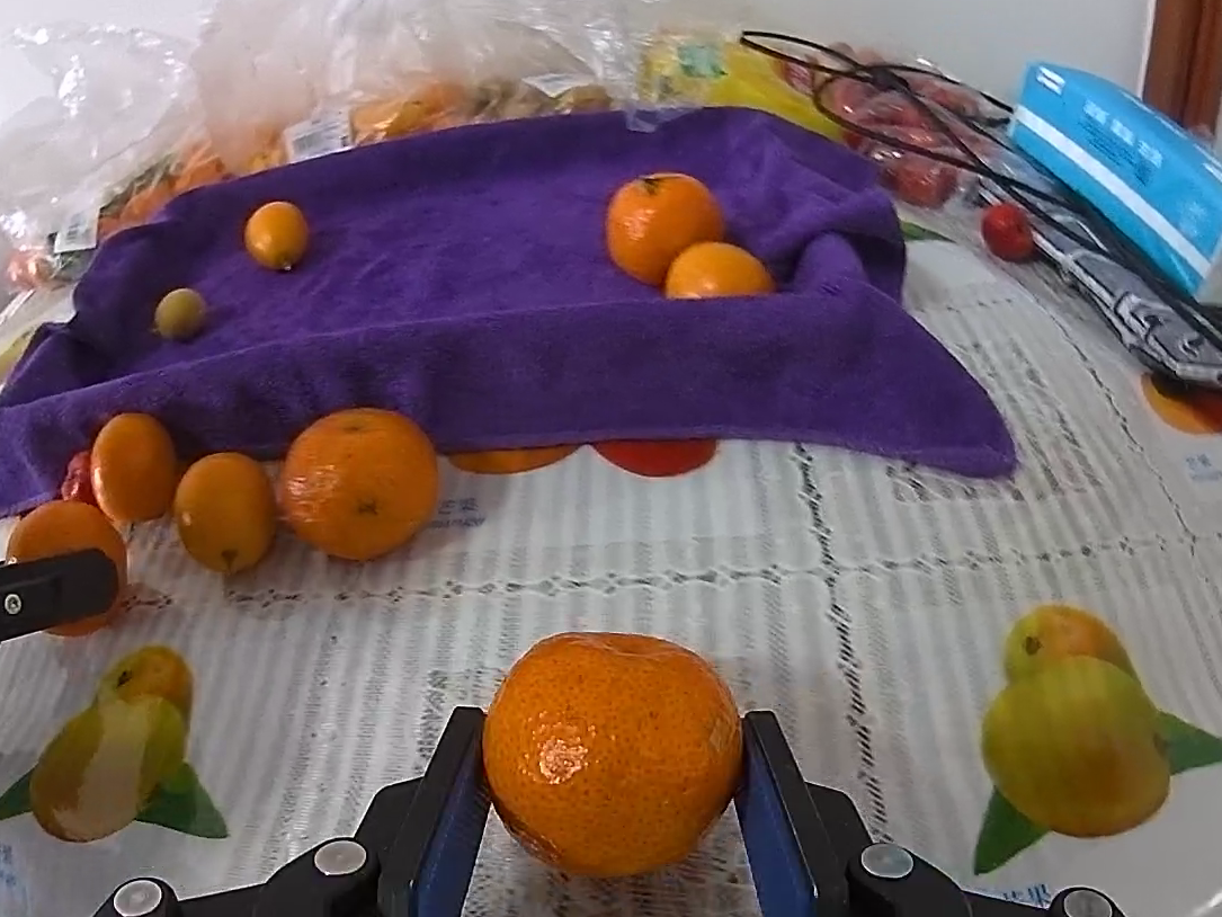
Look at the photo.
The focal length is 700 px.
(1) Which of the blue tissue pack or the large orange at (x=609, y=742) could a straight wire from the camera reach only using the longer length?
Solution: the blue tissue pack
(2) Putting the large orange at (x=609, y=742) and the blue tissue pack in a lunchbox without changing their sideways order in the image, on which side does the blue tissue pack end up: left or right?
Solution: right
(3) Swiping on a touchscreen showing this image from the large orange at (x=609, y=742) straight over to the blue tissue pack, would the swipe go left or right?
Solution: right
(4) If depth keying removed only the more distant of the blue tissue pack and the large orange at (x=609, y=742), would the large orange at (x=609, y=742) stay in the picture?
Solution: yes
